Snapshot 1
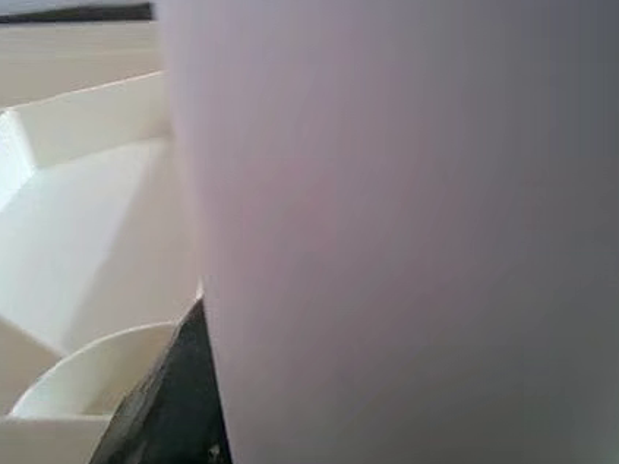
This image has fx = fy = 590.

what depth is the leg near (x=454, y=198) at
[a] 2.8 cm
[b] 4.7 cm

[b]

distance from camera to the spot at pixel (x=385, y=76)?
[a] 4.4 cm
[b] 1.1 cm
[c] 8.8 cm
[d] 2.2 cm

[a]

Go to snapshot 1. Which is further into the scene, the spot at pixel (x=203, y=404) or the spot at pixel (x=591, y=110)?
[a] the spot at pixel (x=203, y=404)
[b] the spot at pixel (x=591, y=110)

[a]

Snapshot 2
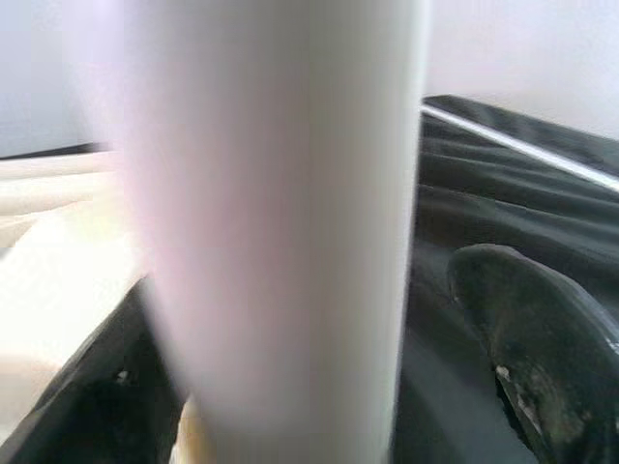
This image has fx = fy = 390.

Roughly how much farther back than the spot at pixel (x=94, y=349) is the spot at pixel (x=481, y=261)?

2.3 cm

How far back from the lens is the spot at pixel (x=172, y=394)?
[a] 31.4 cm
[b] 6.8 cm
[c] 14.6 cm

[b]

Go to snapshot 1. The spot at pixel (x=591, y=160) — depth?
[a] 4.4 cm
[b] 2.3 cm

[a]

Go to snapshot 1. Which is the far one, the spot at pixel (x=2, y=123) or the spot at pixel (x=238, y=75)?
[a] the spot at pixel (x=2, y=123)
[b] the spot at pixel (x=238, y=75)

[a]

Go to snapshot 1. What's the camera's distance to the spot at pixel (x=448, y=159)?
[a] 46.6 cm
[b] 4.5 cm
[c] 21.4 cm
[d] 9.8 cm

[b]

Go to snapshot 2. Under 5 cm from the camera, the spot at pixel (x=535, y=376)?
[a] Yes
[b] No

[b]

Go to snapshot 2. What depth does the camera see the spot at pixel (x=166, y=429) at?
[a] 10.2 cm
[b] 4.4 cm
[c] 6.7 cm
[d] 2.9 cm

[c]

